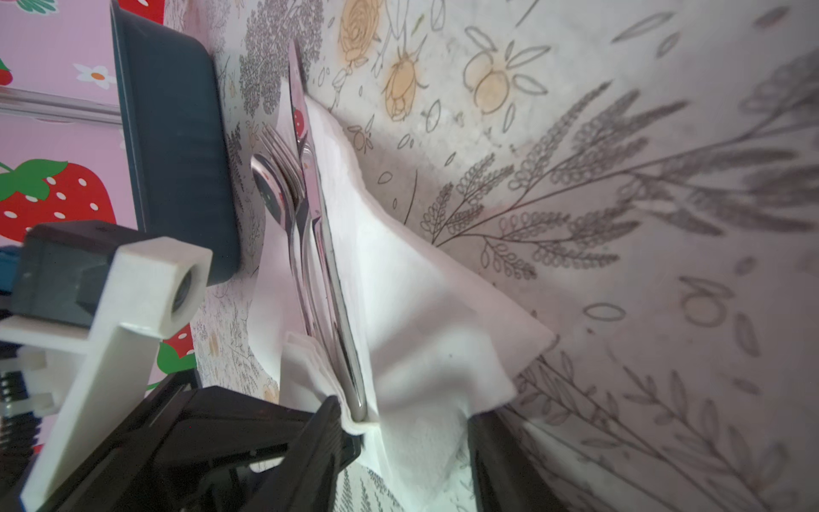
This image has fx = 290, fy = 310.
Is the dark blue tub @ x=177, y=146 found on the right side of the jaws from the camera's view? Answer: No
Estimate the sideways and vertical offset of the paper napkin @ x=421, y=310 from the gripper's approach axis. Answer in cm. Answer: You'd move 0.7 cm right and 2.3 cm up.
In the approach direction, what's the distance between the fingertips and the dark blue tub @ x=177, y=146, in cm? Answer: That'd be 18.3 cm.
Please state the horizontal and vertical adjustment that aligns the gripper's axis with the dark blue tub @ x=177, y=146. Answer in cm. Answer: Shift 18.2 cm left and 5.3 cm up.
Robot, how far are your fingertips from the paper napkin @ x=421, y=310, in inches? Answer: I'd put it at 1.3 in.
